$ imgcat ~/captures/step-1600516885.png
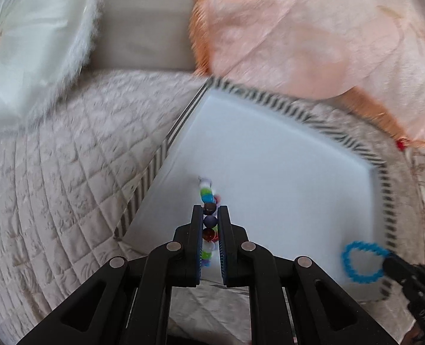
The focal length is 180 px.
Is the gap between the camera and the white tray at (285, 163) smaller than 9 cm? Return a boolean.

False

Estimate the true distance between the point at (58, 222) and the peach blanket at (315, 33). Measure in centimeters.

distance from the point at (58, 222) to the peach blanket at (315, 33) is roughly 44.6 cm

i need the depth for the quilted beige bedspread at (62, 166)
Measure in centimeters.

From where the picture was taken, the quilted beige bedspread at (62, 166) is about 17.4 cm away.

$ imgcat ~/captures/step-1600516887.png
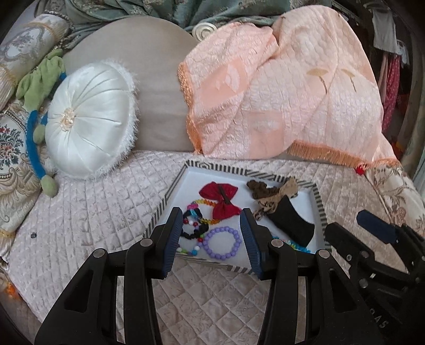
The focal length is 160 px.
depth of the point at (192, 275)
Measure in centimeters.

Relative to the camera, the point at (192, 275) sits at a depth of 22.9 cm.

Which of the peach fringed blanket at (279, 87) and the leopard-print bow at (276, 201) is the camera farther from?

Of the peach fringed blanket at (279, 87) and the leopard-print bow at (276, 201), the one farther from the camera is the peach fringed blanket.

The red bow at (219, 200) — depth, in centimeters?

Relative to the camera, the red bow at (219, 200) sits at a depth of 33.7 cm.

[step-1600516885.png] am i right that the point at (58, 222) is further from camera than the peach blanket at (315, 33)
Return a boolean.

False

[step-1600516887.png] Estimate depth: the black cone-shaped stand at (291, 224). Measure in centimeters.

The distance between the lens and the black cone-shaped stand at (291, 224) is 27.2 cm.

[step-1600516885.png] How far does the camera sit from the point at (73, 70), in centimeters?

Looking through the camera, the point at (73, 70) is about 17.2 cm away.

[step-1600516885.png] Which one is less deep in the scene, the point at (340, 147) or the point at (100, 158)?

Of the point at (340, 147) and the point at (100, 158), the one in front from the camera's view is the point at (100, 158).

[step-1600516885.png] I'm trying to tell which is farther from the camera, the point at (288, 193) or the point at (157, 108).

Given the point at (288, 193) and the point at (157, 108), the farther one from the lens is the point at (157, 108).

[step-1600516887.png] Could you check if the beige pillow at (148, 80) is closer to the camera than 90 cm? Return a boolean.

True

